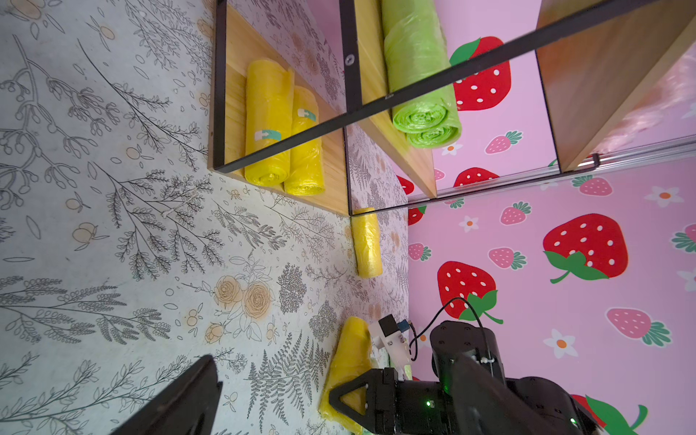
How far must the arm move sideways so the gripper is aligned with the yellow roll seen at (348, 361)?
Something like 1.3 cm right.
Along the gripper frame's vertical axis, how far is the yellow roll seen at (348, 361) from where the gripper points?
Shift 25.1 cm down.
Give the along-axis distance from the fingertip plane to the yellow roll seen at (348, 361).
That'd be 17.9 cm.
